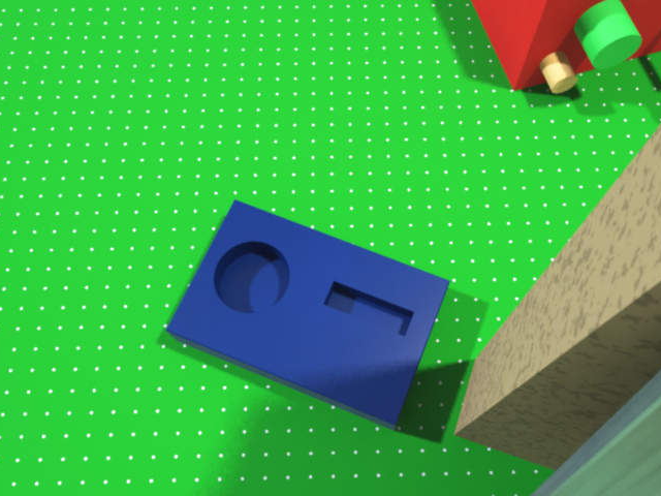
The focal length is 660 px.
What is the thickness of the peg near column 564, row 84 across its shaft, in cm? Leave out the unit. 1.2
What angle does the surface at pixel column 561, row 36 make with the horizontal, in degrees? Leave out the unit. 90
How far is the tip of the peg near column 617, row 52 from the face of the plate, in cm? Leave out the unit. 1.8
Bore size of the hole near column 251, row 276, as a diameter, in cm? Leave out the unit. 2.9
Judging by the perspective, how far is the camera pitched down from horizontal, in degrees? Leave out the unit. 69
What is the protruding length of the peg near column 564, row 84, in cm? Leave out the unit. 1.3
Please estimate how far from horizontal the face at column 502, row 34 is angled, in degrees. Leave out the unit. 90
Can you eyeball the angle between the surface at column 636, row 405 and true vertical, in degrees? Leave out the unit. 0
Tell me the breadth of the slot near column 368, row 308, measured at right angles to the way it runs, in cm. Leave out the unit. 1.0
